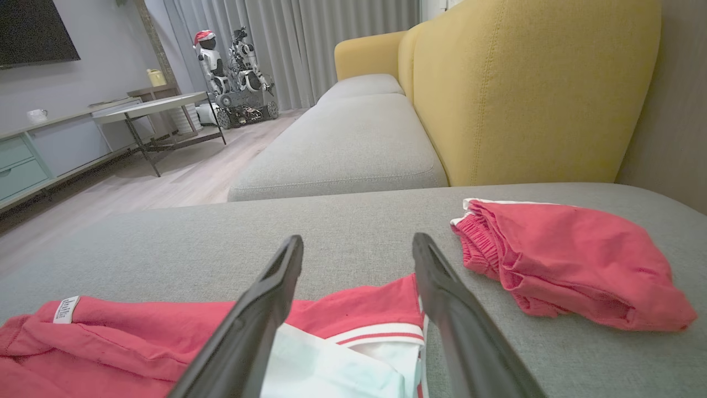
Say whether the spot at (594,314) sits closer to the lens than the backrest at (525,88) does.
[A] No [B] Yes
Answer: B
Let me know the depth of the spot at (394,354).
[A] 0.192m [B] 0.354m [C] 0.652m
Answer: A
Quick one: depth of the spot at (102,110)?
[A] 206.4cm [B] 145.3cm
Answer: A
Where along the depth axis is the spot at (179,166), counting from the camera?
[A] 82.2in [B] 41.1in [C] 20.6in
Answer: A
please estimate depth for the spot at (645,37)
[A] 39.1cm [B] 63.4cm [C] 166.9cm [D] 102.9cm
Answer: A
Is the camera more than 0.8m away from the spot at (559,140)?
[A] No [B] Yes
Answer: A
